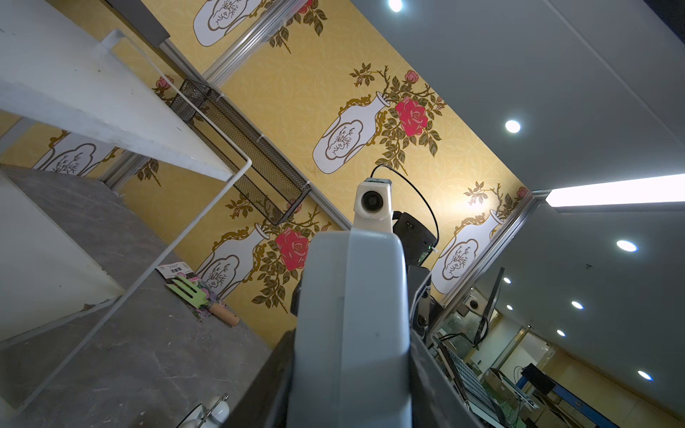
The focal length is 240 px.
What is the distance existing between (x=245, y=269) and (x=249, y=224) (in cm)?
13.7

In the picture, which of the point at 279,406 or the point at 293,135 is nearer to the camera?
the point at 279,406

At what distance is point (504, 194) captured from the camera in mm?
857

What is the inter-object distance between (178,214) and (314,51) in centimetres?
68.3

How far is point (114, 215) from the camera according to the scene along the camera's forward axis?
2.006 feet

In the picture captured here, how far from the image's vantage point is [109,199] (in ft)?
2.129

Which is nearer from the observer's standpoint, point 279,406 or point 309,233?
point 279,406

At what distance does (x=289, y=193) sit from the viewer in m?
0.760

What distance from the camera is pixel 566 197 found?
0.703 metres

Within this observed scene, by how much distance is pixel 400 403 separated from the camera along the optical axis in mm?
72

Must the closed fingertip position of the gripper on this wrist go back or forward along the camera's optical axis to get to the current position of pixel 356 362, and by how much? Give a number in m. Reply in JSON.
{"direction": "back", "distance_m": 0.022}

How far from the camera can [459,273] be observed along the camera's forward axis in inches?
32.56

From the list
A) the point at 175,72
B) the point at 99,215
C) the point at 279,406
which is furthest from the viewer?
the point at 175,72

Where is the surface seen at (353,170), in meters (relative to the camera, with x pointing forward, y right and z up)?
(0.818, 0.031, 0.119)

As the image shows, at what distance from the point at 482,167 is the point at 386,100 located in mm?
409

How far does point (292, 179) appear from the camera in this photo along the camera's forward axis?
0.752 metres

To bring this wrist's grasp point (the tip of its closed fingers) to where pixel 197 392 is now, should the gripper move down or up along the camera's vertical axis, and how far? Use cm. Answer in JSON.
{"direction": "down", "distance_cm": 25.8}

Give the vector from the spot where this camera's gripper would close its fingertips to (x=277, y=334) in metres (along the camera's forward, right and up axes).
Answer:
(0.670, -0.216, -0.332)

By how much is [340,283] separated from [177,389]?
1.636ft

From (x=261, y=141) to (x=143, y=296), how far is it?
47.9 cm

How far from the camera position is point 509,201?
85.7 centimetres

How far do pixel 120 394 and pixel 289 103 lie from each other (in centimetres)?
75.9

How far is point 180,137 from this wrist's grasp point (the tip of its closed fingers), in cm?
21.1

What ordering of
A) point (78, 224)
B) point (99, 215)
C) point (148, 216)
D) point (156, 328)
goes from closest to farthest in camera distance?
point (156, 328) < point (78, 224) < point (99, 215) < point (148, 216)

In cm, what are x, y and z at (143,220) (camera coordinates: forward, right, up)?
(75.4, -63.6, -3.8)

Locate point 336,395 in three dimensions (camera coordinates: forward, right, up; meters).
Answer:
(0.071, -0.002, -0.052)

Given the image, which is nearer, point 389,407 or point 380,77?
point 389,407
